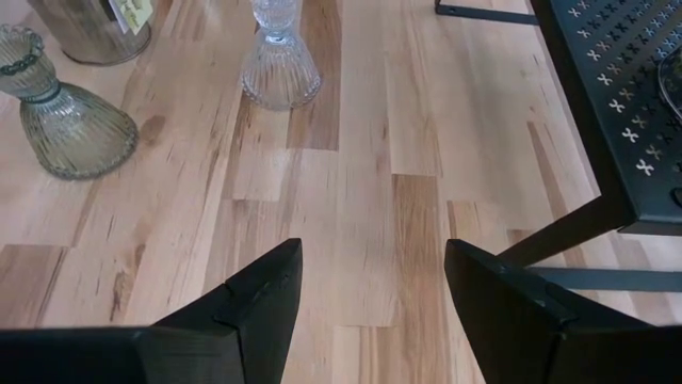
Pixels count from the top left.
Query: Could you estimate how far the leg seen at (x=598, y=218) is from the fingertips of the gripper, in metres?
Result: About 0.104 m from the leg seen at (x=598, y=218).
